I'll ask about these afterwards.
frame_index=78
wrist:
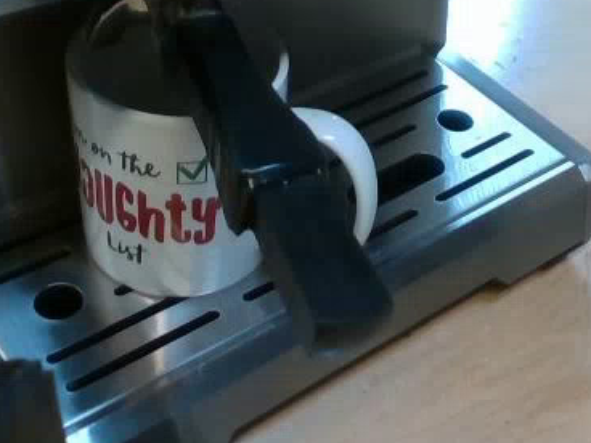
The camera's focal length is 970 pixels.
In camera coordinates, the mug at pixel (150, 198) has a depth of 35cm.
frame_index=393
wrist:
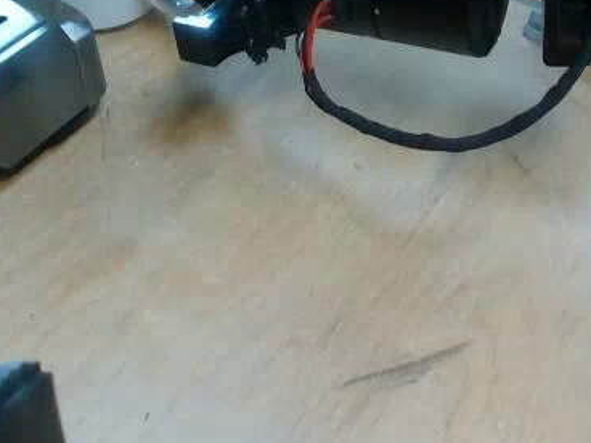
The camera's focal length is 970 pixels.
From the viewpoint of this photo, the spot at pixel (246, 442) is 38cm away.
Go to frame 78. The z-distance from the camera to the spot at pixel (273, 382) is 39cm.
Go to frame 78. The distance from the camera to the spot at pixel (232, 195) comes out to 25cm.
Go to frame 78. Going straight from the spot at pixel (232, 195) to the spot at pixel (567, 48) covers 46cm.
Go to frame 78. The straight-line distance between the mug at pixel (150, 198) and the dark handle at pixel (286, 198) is 12cm.
